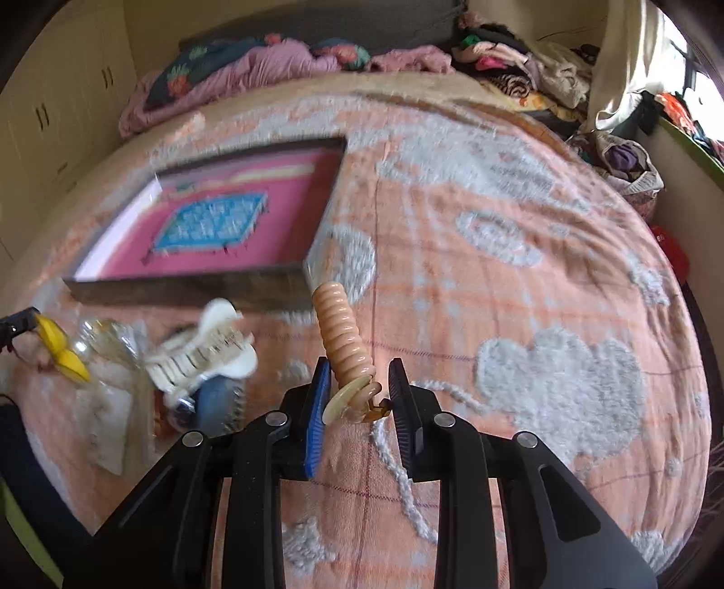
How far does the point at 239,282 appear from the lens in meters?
0.156

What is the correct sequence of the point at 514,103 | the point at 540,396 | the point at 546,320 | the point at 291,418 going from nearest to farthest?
the point at 291,418
the point at 540,396
the point at 546,320
the point at 514,103

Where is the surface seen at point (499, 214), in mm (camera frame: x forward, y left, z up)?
(224, -128, 76)

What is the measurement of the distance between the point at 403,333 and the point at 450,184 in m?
0.185

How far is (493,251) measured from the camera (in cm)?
19.4

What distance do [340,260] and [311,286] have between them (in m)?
0.046

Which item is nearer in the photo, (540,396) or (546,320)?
(540,396)

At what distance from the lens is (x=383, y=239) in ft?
0.675

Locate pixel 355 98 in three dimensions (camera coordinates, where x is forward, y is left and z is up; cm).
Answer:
(56.4, 1.0, 49.7)

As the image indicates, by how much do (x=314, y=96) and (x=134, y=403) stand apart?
840 mm

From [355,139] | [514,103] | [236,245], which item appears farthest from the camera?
[514,103]

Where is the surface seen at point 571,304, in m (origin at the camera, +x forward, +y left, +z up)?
(0.160, -0.155, -0.005)

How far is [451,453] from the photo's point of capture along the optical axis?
59mm

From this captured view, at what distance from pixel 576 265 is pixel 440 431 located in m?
0.211

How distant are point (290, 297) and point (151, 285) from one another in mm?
112

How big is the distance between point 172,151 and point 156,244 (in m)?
0.439

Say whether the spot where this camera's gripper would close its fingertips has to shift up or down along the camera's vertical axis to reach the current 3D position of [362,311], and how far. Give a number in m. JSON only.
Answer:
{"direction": "up", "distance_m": 0.029}

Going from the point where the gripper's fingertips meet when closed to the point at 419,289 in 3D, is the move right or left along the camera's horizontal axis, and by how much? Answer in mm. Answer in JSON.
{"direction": "right", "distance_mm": 37}

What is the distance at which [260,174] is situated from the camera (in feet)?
0.997

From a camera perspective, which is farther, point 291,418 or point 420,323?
point 420,323

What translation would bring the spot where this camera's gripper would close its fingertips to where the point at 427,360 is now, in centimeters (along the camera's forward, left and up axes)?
(1.6, -3.6, 0.2)

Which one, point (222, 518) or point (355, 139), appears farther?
point (355, 139)

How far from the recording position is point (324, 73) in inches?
40.94

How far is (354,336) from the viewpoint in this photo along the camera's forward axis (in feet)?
0.395

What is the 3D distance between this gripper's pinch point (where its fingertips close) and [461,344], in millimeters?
61

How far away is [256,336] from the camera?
0.168m

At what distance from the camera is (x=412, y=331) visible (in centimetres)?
15.6
